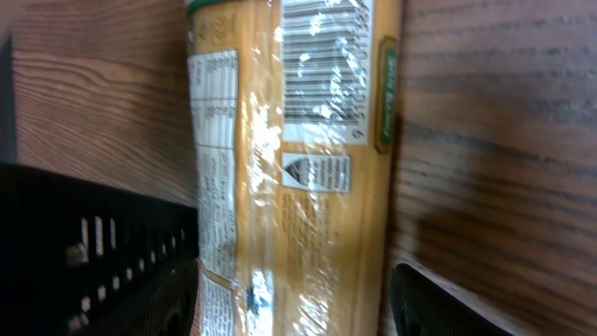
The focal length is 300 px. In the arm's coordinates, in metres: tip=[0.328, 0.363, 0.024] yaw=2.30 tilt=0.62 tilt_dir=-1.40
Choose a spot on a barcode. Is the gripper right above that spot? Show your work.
Barcode: at (326, 45)
Where the gripper would land: (298, 275)
Offset right in the image ≈ 0.007 m
Offset up in the image ≈ 0.070 m
Image right, in the arm's axes = (cos(yaw), sin(yaw)) = (cos(2.30), sin(2.30)) = (-0.666, 0.746)
Image up, in the arm's axes = (-sin(yaw), cos(yaw)) = (-0.746, -0.666)
Move = offset right · image right + offset up · image up = 0.007 · (-0.666, 0.746) + 0.070 · (-0.746, -0.666) = (-0.057, -0.041) m
Target = tip + move = (0.328, 0.363) + (-0.057, -0.041) = (0.271, 0.322) m
Length of the move = √((-0.057)² + (-0.041)²) = 0.070 m
Lined up (within 0.02 m)? 0.070 ≥ 0.02, so no
